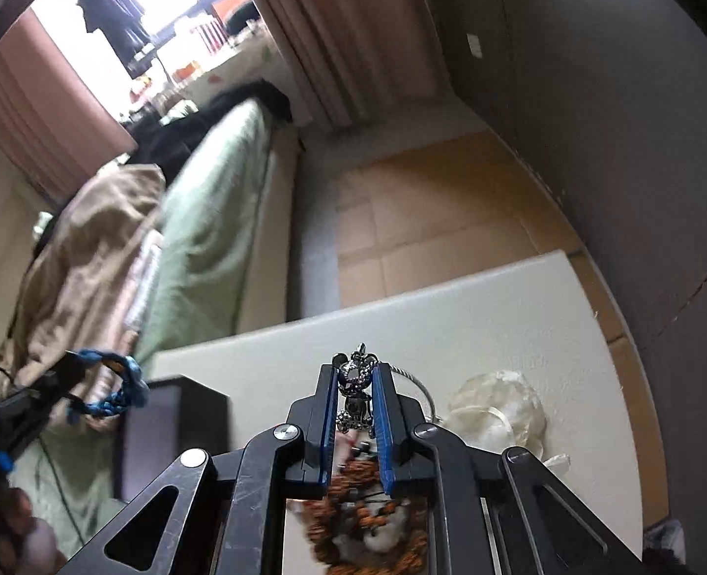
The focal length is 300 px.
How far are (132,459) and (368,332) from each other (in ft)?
0.840

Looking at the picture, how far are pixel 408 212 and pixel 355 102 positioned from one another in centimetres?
71.3

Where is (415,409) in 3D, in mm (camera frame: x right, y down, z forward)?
(20, 38, 89)

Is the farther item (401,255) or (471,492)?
(401,255)

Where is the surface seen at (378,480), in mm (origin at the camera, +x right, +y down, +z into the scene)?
(14, 107, 143)

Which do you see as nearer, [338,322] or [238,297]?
[338,322]

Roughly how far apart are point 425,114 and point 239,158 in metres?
0.961

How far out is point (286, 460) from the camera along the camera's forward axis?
70 millimetres

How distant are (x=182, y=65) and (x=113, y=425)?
195.7 centimetres

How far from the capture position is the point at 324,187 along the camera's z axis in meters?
1.170

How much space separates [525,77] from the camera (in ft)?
1.919

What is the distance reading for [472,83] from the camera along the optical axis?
0.975 m

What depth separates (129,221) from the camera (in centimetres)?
46.6

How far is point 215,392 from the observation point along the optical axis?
228 mm

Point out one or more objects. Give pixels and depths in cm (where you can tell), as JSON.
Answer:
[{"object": "beaded bracelet", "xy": [373, 540]}, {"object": "shell dish", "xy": [501, 407], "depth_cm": 15.3}, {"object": "worktop", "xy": [520, 313], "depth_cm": 18.7}]

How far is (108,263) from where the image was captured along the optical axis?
0.418 m

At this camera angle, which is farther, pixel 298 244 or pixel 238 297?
pixel 298 244

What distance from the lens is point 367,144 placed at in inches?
49.23
